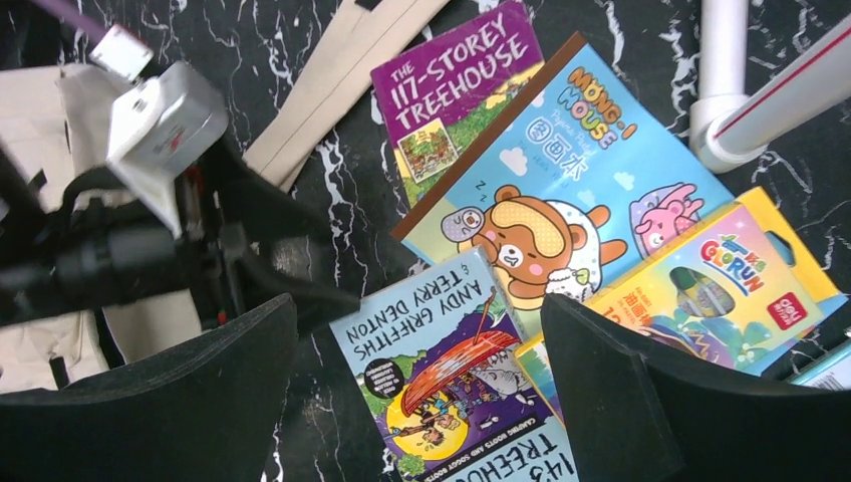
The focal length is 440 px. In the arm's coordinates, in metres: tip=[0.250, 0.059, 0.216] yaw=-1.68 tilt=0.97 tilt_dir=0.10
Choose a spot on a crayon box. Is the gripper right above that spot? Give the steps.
Crayon box: pixel (733, 281)
Spot straight below the gripper: (479, 284)
Gap right in the picture ≈ 0.159 m
Gap up in the picture ≈ 0.001 m
Picture right, in the arm's axes = (cos(yaw), sin(yaw)) = (cos(-1.68), sin(-1.68)) = (-0.109, -0.994)
Picture up, in the arm's axes = (-sin(yaw), cos(yaw)) = (0.994, -0.109)
Move = gap right * picture right + gap up * picture up = 0.159 * (-0.109, -0.994) + 0.001 * (0.994, -0.109) = (-0.016, -0.158) m
Goal = tip + move = (0.250, 0.059) + (-0.016, -0.158) = (0.234, -0.099) m
Length of the move = sqrt((-0.016)^2 + (-0.158)^2) = 0.159 m
Lined up (within 0.02 m)? 0.159 >= 0.02, so no
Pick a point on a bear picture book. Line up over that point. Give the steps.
Bear picture book: pixel (561, 190)
Spot straight below the gripper: (479, 284)
Gap right in the picture ≈ 0.056 m
Gap up in the picture ≈ 0.065 m
Picture right, in the arm's axes = (cos(yaw), sin(yaw)) = (cos(-1.68), sin(-1.68)) = (-0.109, -0.994)
Picture up, in the arm's axes = (-sin(yaw), cos(yaw)) = (0.994, -0.109)
Move = gap right * picture right + gap up * picture up = 0.056 * (-0.109, -0.994) + 0.065 * (0.994, -0.109) = (0.059, -0.063) m
Goal = tip + move = (0.250, 0.059) + (0.059, -0.063) = (0.309, -0.004) m
Length of the move = sqrt(0.059^2 + (-0.063)^2) = 0.086 m
Lined up before moving (within 0.02 m)? 0.086 >= 0.02, so no
